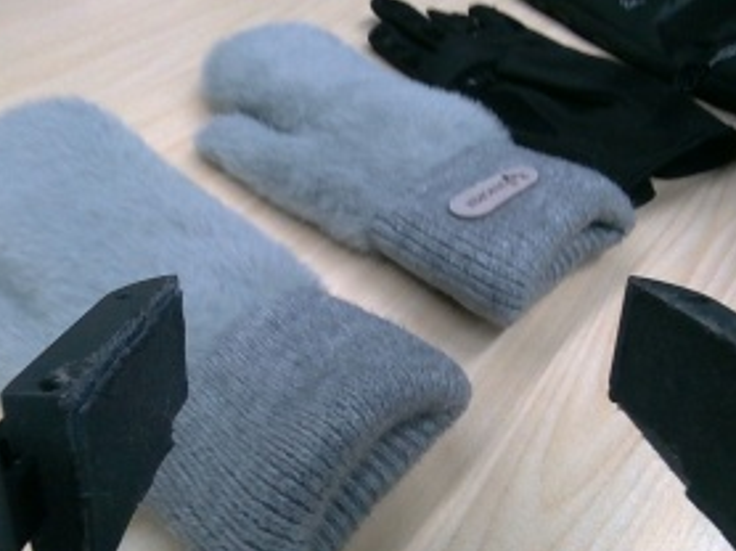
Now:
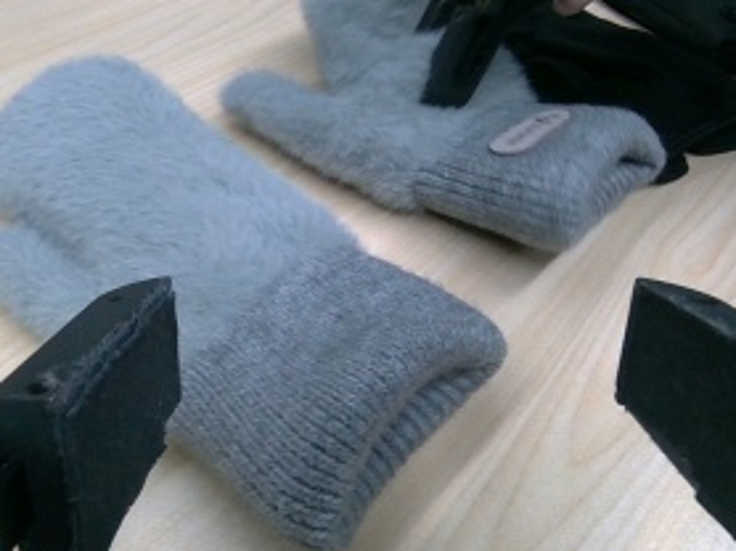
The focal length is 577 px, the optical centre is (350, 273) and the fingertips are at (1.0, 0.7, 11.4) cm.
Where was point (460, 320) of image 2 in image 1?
[420, 365]
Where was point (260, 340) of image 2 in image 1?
[215, 390]
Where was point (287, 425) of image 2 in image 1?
[239, 483]
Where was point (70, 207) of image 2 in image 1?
[23, 255]
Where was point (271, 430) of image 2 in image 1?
[223, 490]
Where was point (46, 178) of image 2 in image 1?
[0, 225]
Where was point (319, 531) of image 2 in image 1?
out of view
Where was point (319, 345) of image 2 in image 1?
[275, 395]
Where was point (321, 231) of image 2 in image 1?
[280, 273]
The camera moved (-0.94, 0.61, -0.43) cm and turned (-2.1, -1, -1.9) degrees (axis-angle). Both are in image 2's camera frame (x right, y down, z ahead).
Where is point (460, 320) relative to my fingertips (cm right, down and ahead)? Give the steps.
Match in image 1: (420, 365)
Lens distortion: small
Without the rotation = (420, 365) rotated by (2.1, 1, 1.9) degrees = (427, 346)
Parallax in x = 427 - 460 = -33 px
Pixels from centre = 427 - 350 = 77 px
Depth = (focal length · move right - pixels from centre · move ahead) / parallax = (577 · (-0.94) - 77 · (-0.43)) / (-33) = (-542.38 - (-33.11)) / (-33) = -509.27 / (-33) = 15.4 cm
Right of the camera = (x - centre x) · depth / focal length = (460 - 350) · 15.4 / 577 = 2.9 cm
Down from the camera = (y - centre y) · depth / focal length = (320 - 273) · 15.4 / 577 = 1.3 cm
Offset = (right, down, depth) - fingertips = (2.9, 1.3, 15.4) - (1.0, 0.7, 11.4) = (1.9, 0.6, 4.0) cm
Between the fingers? no
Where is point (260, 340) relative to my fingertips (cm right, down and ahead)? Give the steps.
Match in image 1: (215, 390)
Lens distortion: small
Without the rotation = (215, 390) rotated by (2.1, 1, 1.9) degrees = (223, 363)
Parallax in x = 223 - 260 = -37 px
Pixels from centre = 223 - 350 = -127 px
Depth = (focal length · move right - pixels from centre · move ahead) / parallax = (577 · (-0.94) - (-127) · (-0.43)) / (-37) = (-542.38 - 54.61) / (-37) = -596.99 / (-37) = 16.1 cm
Right of the camera = (x - centre x) · depth / focal length = (260 - 350) · 16.1 / 577 = -2.5 cm
Down from the camera = (y - centre y) · depth / focal length = (340 - 273) · 16.1 / 577 = 1.9 cm
Offset = (right, down, depth) - fingertips = (-2.5, 1.9, 16.1) - (1.0, 0.7, 11.4) = (-3.5, 1.2, 4.7) cm
Between the fingers? no
